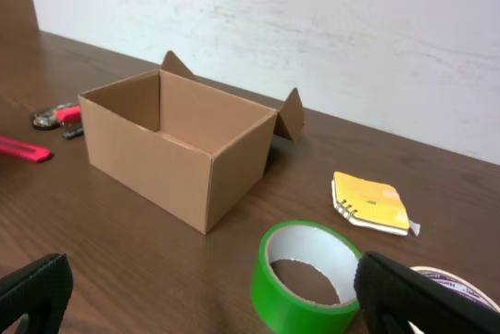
how far forward must the claw go to be level with the box at <180, 121>
Use centimetres. Digits only.
36.3

Advance the TCP 20 cm along its approach direction: would it remain short of the yellow spiral notebook at <367, 200>? (yes/no)
yes

How far do I shift left or right to line up with the yellow spiral notebook at <367, 200>? Use centimetres.
18.3 right

The box at <180, 121> - right of the hand or not? (yes/no)
no

